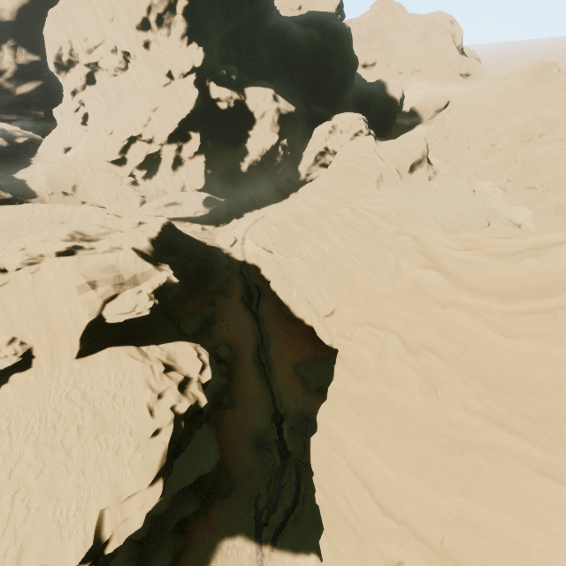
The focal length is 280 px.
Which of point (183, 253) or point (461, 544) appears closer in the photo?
point (461, 544)

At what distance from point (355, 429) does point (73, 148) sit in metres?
67.9

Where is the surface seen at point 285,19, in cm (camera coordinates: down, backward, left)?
(-5582, -5984, -47)

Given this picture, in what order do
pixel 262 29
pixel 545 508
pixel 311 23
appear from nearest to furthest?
pixel 545 508 → pixel 262 29 → pixel 311 23

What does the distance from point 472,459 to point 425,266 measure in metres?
6.18

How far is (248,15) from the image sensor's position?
52406 millimetres

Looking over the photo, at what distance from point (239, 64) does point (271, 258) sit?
3997 cm

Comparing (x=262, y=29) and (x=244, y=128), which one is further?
(x=262, y=29)

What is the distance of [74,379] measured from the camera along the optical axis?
47.0 ft

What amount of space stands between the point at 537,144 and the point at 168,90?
188ft

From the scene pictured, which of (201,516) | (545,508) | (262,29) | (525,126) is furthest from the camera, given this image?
(262,29)

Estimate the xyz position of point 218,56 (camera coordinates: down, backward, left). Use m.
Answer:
(-40.55, -50.59, 11.46)

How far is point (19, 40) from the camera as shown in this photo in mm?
76000

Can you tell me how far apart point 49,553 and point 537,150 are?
201 feet

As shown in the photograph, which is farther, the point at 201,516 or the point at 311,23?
the point at 311,23

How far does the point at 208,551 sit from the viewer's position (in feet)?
71.6

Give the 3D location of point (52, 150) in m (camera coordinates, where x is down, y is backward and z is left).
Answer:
(-25.68, -54.97, 44.75)

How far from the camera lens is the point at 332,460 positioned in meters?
9.97

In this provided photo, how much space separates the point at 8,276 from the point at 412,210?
115ft

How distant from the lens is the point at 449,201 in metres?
34.3

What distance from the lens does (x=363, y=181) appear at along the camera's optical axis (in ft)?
118

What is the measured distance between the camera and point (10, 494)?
11.1 metres

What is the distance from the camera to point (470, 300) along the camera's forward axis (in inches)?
352
